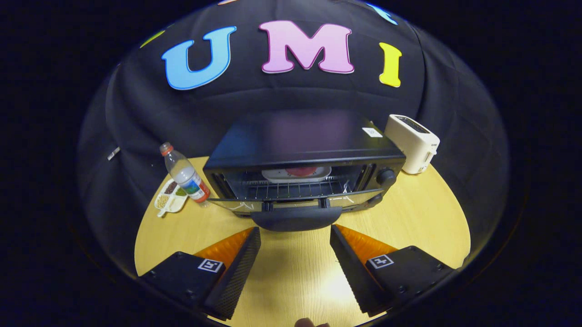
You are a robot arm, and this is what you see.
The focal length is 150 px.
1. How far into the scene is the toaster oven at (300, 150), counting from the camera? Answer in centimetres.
approximately 20.8 centimetres
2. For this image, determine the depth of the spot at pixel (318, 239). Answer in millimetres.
approximately 268 millimetres
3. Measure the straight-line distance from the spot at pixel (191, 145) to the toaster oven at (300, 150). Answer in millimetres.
approximately 685 millimetres
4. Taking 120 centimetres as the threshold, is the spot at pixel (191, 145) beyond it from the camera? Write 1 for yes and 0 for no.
0
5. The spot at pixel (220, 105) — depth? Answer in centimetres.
approximately 51.6 centimetres
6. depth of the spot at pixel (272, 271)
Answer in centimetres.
approximately 21.2 centimetres
